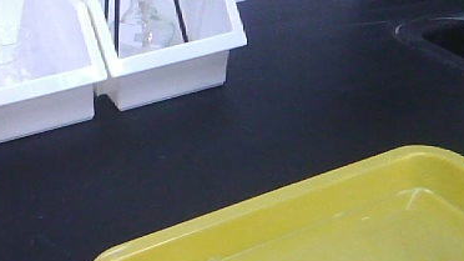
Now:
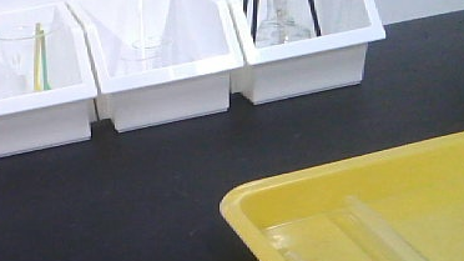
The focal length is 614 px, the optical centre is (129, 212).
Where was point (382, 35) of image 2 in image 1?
[243, 42]
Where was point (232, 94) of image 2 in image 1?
[98, 98]
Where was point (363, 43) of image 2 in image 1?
[225, 50]
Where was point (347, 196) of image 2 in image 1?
[209, 251]
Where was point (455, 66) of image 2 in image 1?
[312, 64]
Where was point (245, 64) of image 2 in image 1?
[108, 76]
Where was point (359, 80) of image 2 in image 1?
[223, 81]
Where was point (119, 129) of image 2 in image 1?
out of view
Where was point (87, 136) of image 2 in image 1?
out of view
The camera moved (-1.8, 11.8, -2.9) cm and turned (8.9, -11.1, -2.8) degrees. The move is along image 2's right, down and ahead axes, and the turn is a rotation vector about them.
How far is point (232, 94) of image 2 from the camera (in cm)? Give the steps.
Same point in image 1: (98, 98)
Lens distortion: small
Without the rotation = (98, 98) rotated by (-8.9, 11.1, 2.8) degrees = (221, 196)
Shift in y = 196 - 94 = 102 px
Pixels from centre = 196 - 212 = -16 px
Depth = (focal length × move down - pixels from centre × move ahead) / shift = (614 × 11.8 - (-16) × (-2.9)) / 102 = (7245.2 - 46.4) / 102 = 7198.8 / 102 = 70.6 cm
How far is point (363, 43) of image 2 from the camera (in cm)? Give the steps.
Same point in image 1: (225, 50)
Lens distortion: small
Without the rotation = (225, 50) rotated by (-8.9, 11.1, 2.8) degrees = (354, 151)
Shift in y = 151 - 43 = 108 px
Pixels from centre = 151 - 212 = -61 px
Depth = (focal length × move down - pixels from centre × move ahead) / shift = (614 × 11.8 - (-61) × (-2.9)) / 108 = (7245.2 - 176.9) / 108 = 7068.3 / 108 = 65.4 cm
